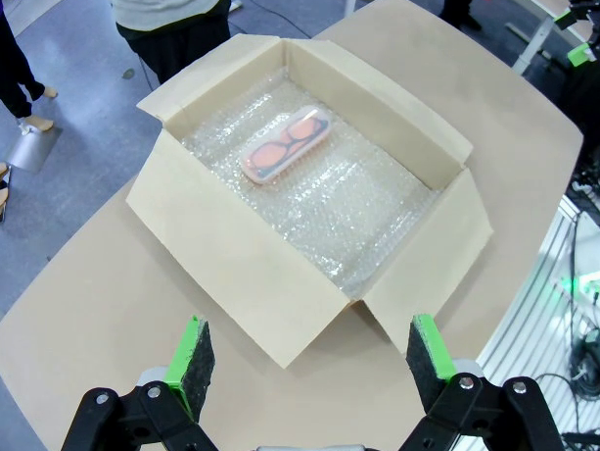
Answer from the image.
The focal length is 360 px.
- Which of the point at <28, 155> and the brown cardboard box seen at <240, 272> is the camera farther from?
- The point at <28, 155>
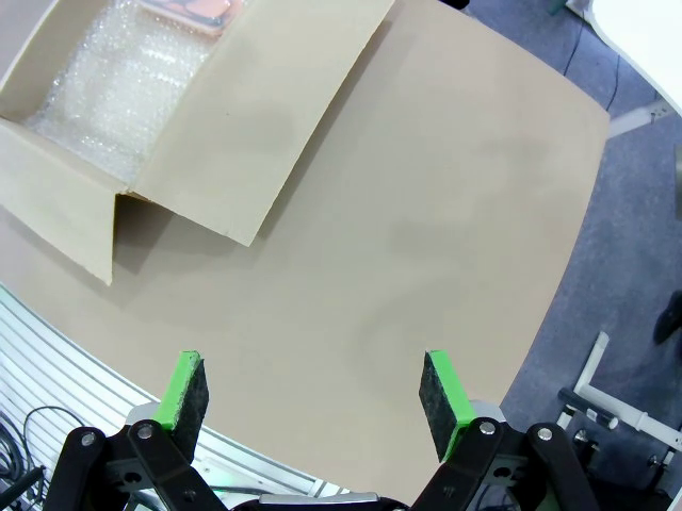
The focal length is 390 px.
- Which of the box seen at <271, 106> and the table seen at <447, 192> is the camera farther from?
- The table
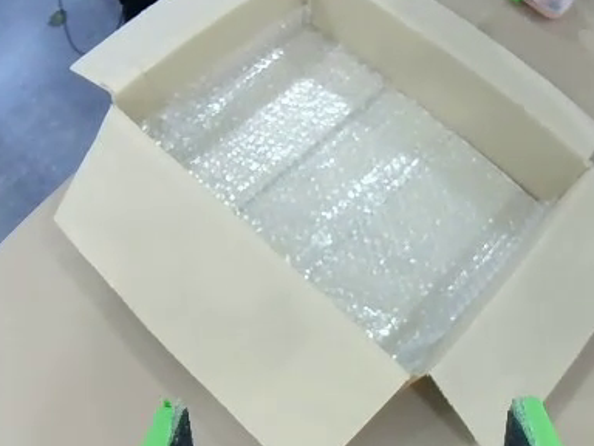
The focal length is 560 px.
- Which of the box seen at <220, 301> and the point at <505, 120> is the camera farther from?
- The point at <505, 120>
